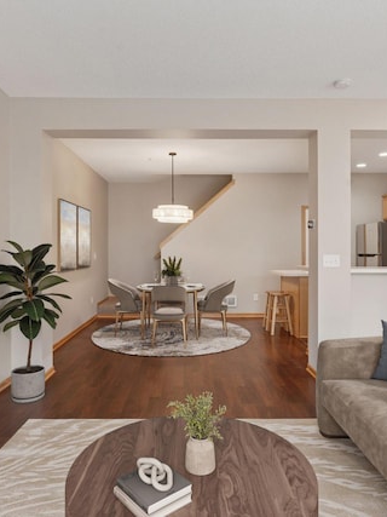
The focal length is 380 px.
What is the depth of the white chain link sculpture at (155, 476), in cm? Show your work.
Edge pixels: (136, 463), (173, 483)
Actual size ≈ 14.8 cm
Size in the image = √((173 - 136)² + (483 - 463)²) = 42 px
Distance = focal length × actual size / size in the image = 380 × 14.8 / 42 = 133.9 cm
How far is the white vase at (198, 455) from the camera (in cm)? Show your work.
Edge pixels: (200, 439), (200, 476)
Actual size ≈ 14.0 cm
Size in the image = 476 - 439 = 37 px
Distance = focal length × actual size / size in the image = 380 × 14.0 / 37 = 143.8 cm
